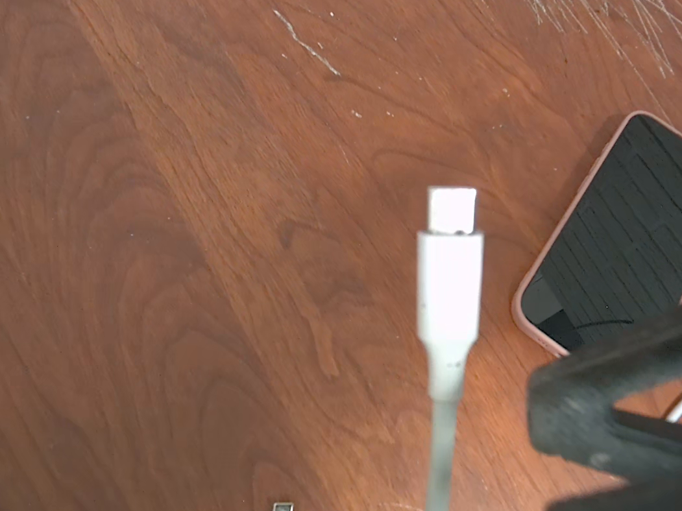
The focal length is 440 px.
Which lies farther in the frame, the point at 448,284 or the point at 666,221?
the point at 666,221

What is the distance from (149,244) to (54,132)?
72mm

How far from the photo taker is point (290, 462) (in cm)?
18.7

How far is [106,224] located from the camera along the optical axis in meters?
0.232

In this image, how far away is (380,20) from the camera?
0.891 feet

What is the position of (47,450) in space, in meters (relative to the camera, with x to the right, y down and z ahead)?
(-0.113, 0.074, 0.197)

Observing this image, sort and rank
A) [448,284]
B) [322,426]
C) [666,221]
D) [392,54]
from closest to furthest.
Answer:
[448,284], [322,426], [666,221], [392,54]

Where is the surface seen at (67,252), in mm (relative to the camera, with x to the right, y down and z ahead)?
(-117, 1, 228)

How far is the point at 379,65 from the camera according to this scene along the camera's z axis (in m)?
0.260

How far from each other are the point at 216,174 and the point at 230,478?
5.27 inches

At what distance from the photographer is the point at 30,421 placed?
0.202m

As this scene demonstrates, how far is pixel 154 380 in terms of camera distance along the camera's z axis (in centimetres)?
20.4

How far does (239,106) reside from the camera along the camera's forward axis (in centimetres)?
25.3

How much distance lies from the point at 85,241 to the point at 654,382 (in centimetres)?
23.4

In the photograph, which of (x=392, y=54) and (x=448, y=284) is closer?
(x=448, y=284)

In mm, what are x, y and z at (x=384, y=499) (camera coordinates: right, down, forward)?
(19, 98, 178)

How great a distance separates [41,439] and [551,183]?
0.259m

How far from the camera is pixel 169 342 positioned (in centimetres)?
21.0

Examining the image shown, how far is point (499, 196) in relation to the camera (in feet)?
0.747

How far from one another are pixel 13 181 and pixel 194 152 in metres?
0.077

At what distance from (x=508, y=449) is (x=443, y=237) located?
0.484 ft

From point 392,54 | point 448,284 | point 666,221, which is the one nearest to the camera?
point 448,284

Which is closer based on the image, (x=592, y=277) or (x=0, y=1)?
(x=592, y=277)
